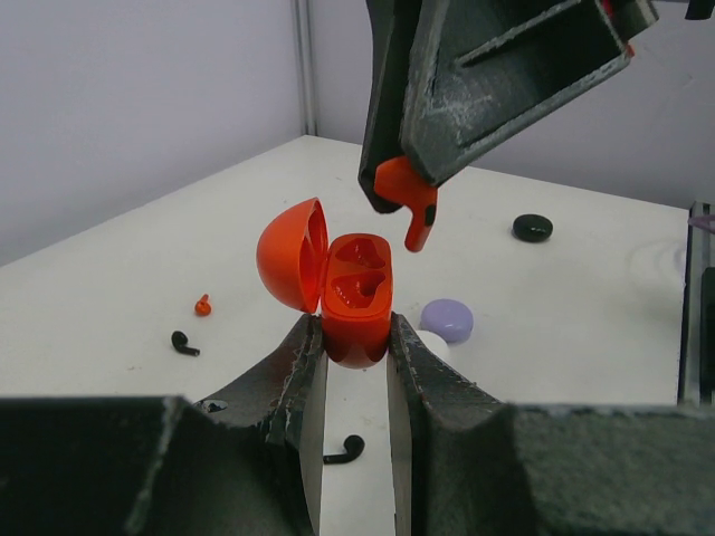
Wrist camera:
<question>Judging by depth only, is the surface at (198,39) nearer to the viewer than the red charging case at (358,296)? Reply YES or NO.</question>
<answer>NO</answer>
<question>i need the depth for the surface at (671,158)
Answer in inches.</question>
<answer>25.1 inches</answer>
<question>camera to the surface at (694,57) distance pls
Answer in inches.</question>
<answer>22.6 inches</answer>
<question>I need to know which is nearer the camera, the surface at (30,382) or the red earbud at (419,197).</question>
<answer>the red earbud at (419,197)</answer>
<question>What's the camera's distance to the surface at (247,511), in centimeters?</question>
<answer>5.5 centimeters</answer>
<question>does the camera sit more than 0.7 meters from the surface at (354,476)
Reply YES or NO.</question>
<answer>NO</answer>
